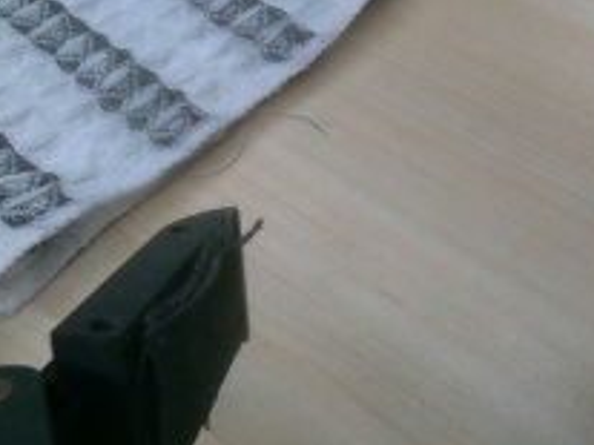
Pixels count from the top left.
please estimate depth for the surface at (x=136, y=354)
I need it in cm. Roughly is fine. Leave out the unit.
7
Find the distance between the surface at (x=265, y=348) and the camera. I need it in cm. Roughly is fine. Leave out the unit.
13
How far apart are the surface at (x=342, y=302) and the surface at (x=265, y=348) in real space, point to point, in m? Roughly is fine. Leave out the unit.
0.02
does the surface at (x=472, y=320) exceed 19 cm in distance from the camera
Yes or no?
No
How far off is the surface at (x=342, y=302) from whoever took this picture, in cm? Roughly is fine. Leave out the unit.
13
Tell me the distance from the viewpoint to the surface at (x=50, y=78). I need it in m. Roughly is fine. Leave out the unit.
0.17
